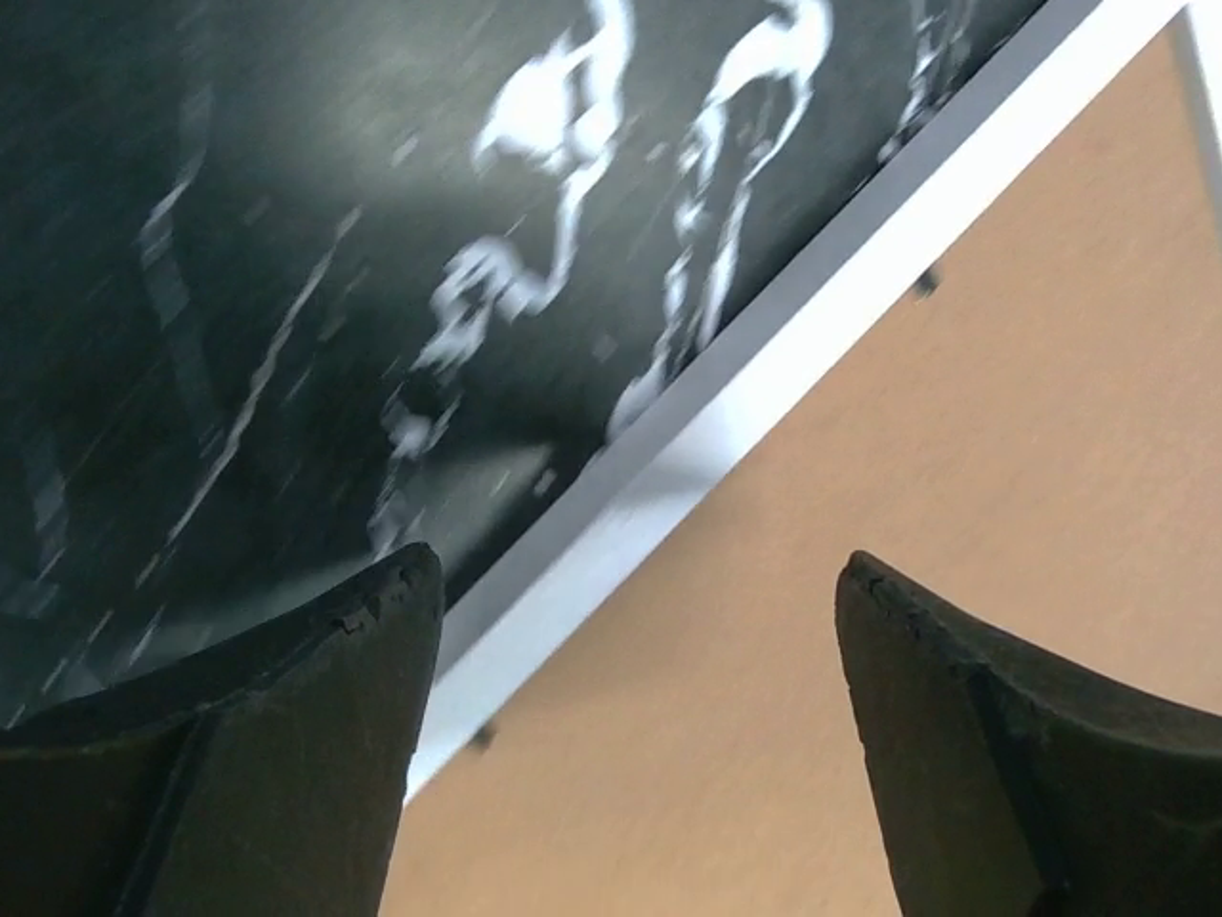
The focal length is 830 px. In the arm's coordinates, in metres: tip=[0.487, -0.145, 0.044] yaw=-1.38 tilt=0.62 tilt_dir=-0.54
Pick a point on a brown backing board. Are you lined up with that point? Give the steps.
Brown backing board: pixel (1026, 444)
Going straight down, the gripper lands at: (598, 522)
Offset right in the image ≈ 0.118 m
Offset up in the image ≈ -0.004 m
Image right, in the arm's axes = (cos(yaw), sin(yaw)) = (cos(-1.38), sin(-1.38)) = (0.190, -0.982)
Image up, in the arm's axes = (-sin(yaw), cos(yaw)) = (0.982, 0.190)
Move = offset right × image right + offset up × image up = 0.118 × (0.190, -0.982) + (-0.004) × (0.982, 0.190) = (0.018, -0.117) m
Target = tip + move = (0.487, -0.145) + (0.018, -0.117) = (0.505, -0.262) m
Length of the move = √(0.018² + (-0.117)²) = 0.118 m
Lined up (within 0.02 m)? 0.118 ≥ 0.02, so no
